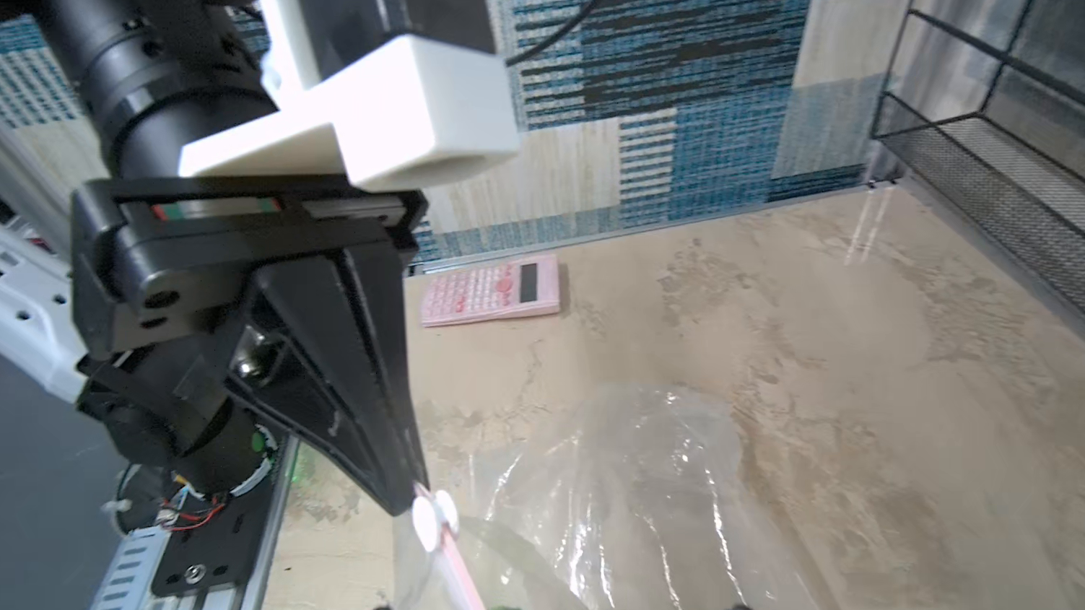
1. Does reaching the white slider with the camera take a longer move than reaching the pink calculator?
no
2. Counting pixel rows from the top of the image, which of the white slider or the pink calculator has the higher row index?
the white slider
